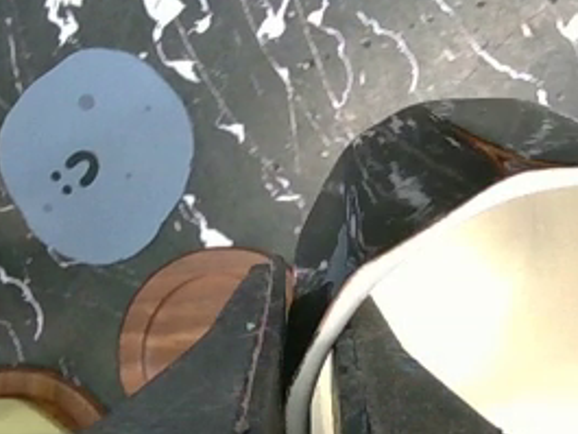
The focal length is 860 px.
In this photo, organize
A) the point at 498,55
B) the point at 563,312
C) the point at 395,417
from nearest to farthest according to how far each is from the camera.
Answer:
the point at 395,417 → the point at 563,312 → the point at 498,55

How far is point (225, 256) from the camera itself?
1.168 feet

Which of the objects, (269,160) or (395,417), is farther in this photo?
(269,160)

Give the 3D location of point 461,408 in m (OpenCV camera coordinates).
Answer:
(0.017, 0.019, 0.086)

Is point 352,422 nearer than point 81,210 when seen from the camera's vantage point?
Yes

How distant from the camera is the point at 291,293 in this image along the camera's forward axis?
133 mm

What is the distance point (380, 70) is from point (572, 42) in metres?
0.08

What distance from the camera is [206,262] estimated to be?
35.7 cm

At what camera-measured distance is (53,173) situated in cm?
36.5

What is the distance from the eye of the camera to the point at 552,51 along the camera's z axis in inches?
13.68

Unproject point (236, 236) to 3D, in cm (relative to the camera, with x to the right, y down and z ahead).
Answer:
(-2.2, 0.8, 36.1)

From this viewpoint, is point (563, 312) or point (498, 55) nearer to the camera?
point (563, 312)

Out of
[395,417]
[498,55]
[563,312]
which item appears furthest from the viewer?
[498,55]

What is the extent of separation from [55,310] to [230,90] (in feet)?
0.39

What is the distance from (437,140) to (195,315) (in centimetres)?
22.6

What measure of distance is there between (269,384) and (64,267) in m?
0.29

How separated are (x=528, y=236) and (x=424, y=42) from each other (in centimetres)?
19.4

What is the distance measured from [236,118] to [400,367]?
270 mm

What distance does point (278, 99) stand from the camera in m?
0.36

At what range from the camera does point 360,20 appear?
0.35 m

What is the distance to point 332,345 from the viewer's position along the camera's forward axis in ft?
0.36

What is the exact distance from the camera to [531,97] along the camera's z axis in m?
0.35

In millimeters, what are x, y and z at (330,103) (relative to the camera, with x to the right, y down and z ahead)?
(18, -47, 356)
